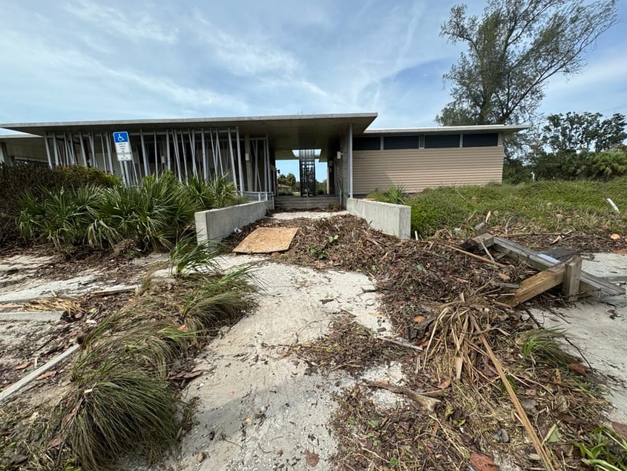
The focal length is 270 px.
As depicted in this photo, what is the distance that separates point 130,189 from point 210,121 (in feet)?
19.1

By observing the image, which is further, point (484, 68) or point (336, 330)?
point (484, 68)

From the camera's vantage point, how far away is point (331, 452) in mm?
1398

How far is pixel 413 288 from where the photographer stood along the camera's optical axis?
3.09 m

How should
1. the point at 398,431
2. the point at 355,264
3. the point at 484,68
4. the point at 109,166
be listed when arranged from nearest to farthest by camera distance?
the point at 398,431 → the point at 355,264 → the point at 109,166 → the point at 484,68

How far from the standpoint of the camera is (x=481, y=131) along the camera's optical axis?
1251 centimetres

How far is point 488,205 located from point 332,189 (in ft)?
34.5

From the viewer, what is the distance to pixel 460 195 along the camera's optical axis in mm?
9080

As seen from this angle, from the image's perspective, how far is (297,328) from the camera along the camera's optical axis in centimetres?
254

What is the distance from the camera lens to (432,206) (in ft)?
21.6

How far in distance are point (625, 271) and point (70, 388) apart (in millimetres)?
6274

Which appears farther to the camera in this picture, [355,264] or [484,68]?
[484,68]

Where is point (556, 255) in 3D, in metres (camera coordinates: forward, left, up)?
(3.38, -3.05, -0.25)

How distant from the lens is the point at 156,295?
2792 millimetres

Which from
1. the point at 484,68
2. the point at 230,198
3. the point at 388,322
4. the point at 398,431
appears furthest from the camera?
the point at 484,68

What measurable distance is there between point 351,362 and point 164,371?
1325 mm

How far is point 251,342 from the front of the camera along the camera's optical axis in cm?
232

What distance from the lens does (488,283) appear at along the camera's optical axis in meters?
2.84

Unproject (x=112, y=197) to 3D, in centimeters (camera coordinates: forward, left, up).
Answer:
(499, 377, 72)

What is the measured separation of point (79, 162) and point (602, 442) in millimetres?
17310

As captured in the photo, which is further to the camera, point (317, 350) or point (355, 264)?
point (355, 264)

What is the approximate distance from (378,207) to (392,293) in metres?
3.18

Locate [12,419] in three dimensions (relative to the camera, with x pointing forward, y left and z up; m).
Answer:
(1.45, 1.64, -1.00)
